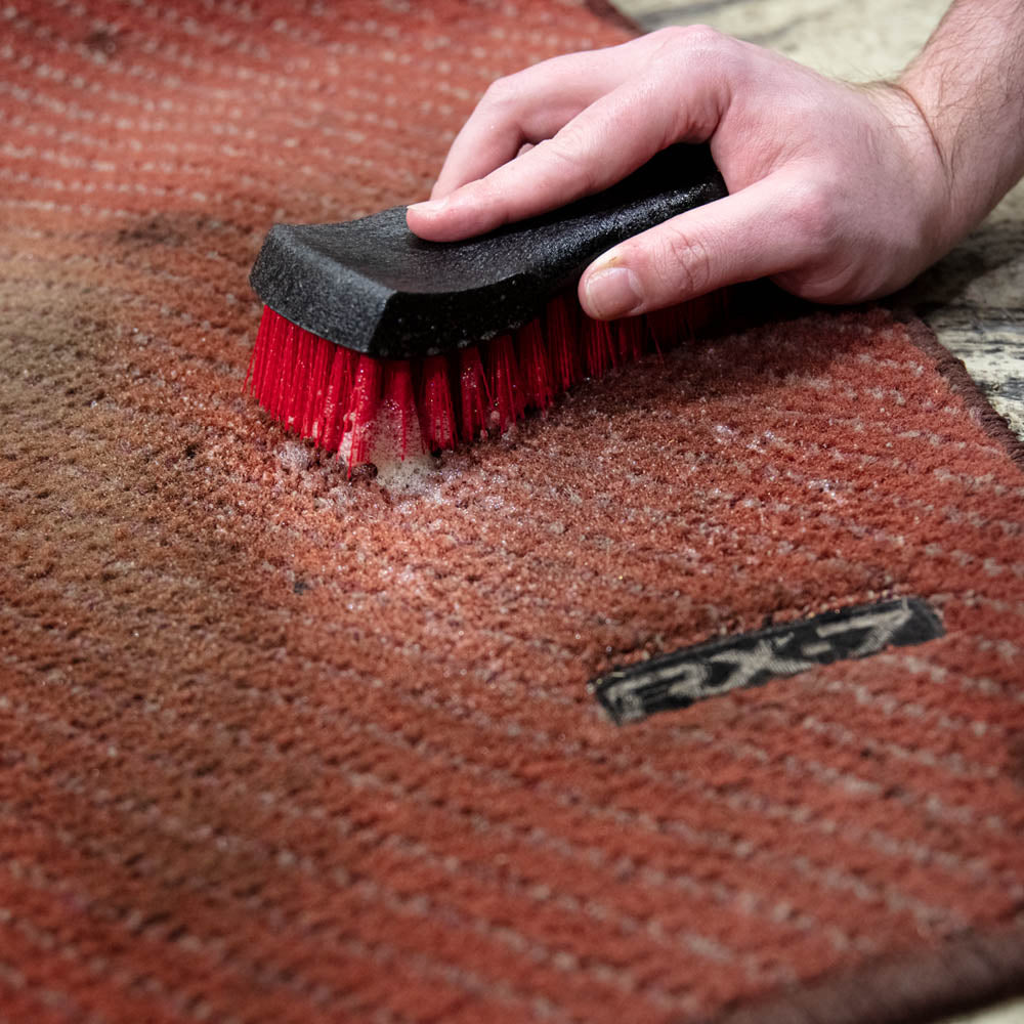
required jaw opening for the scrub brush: 62 millimeters
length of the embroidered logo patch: 80 millimeters
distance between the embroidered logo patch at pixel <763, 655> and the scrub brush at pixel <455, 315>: 114 millimeters
